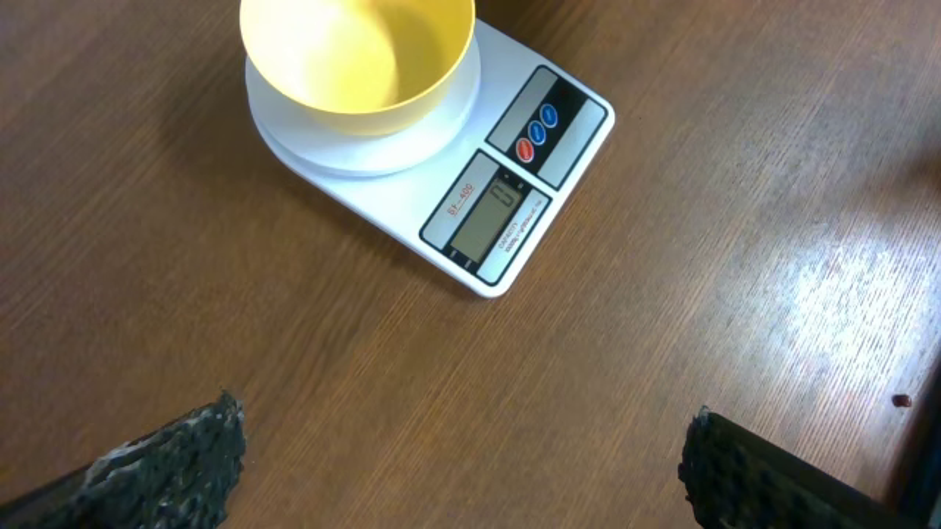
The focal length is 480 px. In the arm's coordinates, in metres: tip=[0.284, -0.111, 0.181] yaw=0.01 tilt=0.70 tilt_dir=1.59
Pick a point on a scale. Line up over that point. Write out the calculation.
Scale: pixel (462, 182)
Spot straight below the gripper: (471, 400)
Error right in the picture: about -0.006 m
Error up in the picture: about 0.128 m
Picture right, in the arm's axes = (cos(yaw), sin(yaw)) = (cos(0.01), sin(0.01)) = (1.000, 0.010)
Picture up, in the arm's axes = (-sin(yaw), cos(yaw)) = (-0.010, 1.000)
Move = error right * picture right + error up * picture up = -0.006 * (1.000, 0.010) + 0.128 * (-0.010, 1.000) = (-0.007, 0.128) m
Goal = tip + move = (0.284, -0.111) + (-0.007, 0.128) = (0.277, 0.017) m
Length of the move = sqrt((-0.007)^2 + 0.128^2) = 0.128 m
Lined up before moving (within 0.02 m)? 0.128 >= 0.02, so no
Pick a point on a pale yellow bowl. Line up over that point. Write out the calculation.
Pale yellow bowl: pixel (360, 58)
Spot straight below the gripper: (471, 400)
Error right in the picture: about -0.066 m
Error up in the picture: about 0.198 m
Picture right, in the arm's axes = (cos(yaw), sin(yaw)) = (cos(0.01), sin(0.01)) = (1.000, 0.010)
Picture up, in the arm's axes = (-sin(yaw), cos(yaw)) = (-0.010, 1.000)
Move = error right * picture right + error up * picture up = -0.066 * (1.000, 0.010) + 0.198 * (-0.010, 1.000) = (-0.068, 0.197) m
Goal = tip + move = (0.284, -0.111) + (-0.068, 0.197) = (0.216, 0.086) m
Length of the move = sqrt((-0.068)^2 + 0.197^2) = 0.208 m
Lined up before moving (within 0.02 m)? 0.208 >= 0.02, so no
